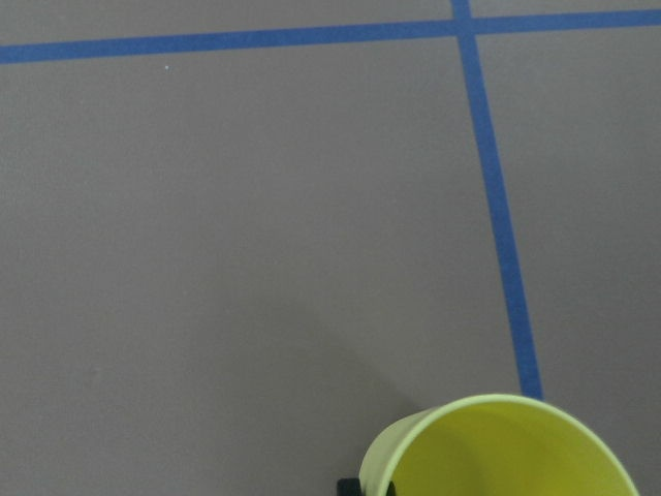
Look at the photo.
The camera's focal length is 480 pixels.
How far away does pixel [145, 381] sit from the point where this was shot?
21.4 centimetres.
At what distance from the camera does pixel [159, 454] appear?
20.9 centimetres.
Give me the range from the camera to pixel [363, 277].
23.1 centimetres.
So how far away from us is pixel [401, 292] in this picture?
23.2 centimetres.
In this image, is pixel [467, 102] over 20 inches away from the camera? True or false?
False.
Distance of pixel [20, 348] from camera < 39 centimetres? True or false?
True.
